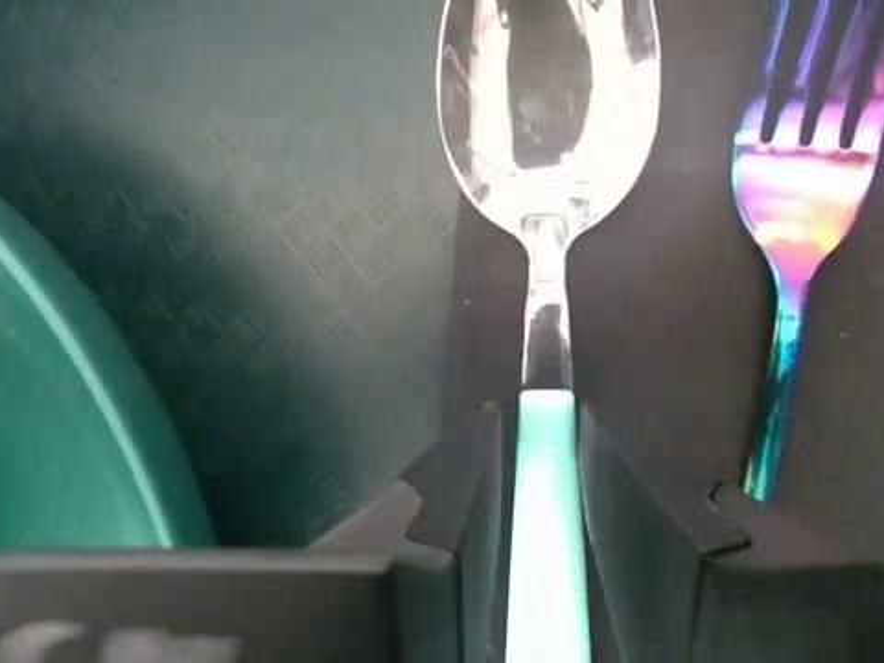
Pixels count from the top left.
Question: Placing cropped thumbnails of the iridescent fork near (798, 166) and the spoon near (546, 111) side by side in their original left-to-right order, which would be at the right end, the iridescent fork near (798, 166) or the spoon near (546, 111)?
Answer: the iridescent fork

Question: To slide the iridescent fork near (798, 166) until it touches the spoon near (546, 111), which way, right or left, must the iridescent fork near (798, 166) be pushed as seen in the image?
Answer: left

